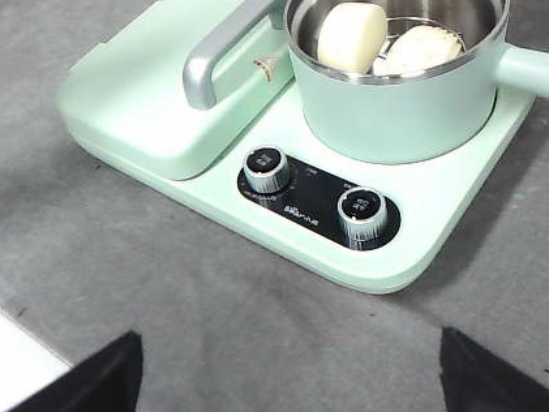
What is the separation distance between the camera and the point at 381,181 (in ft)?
1.420

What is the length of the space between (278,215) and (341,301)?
8.0 centimetres

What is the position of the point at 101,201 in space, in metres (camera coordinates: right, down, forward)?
(-0.159, -0.004, 0.545)

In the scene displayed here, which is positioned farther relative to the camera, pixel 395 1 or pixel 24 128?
pixel 24 128

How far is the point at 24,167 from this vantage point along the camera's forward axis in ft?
1.944

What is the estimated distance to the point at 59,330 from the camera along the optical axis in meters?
0.467

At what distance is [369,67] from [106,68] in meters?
0.235

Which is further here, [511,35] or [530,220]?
[511,35]

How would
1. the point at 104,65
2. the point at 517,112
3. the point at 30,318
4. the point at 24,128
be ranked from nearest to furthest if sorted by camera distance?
the point at 517,112 → the point at 30,318 → the point at 104,65 → the point at 24,128

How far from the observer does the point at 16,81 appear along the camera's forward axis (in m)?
0.685

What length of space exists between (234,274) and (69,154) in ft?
0.776

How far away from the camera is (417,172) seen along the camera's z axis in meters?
0.431

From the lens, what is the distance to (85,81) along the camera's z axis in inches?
20.48

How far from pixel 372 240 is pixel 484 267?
9.8 cm

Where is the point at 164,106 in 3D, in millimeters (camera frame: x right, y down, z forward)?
(-89, -81, 480)

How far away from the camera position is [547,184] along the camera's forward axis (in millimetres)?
469

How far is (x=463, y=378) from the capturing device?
0.104m
